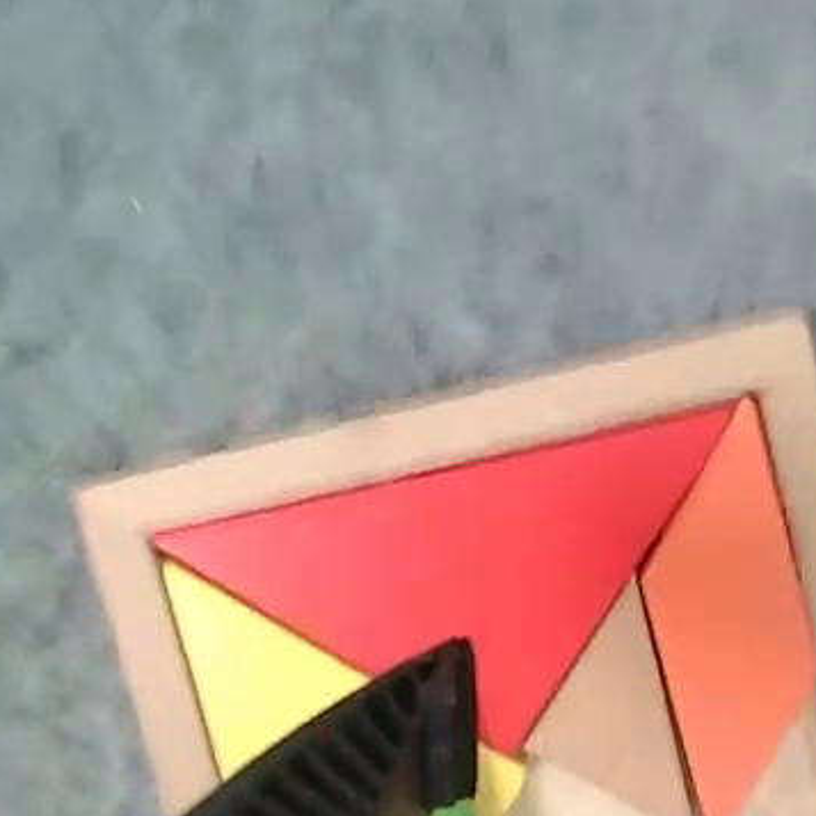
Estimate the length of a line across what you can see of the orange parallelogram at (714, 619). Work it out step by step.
Actual size: about 2.6 cm
Endpoints: (651, 635), (804, 598)
Size in pixels = sqrt((804 - 651)^2 + (635 - 598)^2) = 157 px
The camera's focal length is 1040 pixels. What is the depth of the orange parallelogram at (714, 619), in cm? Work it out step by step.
Depth = focal length * actual size / size in pixels = 1040 * 2.6 / 157 = 17.2 cm
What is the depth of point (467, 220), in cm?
16.6
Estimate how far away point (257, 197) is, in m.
0.165
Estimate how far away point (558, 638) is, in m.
0.169
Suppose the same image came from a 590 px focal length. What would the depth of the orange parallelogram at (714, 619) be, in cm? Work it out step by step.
Depth = focal length * actual size / size in pixels = 590 * 2.6 / 157 = 9.8 cm
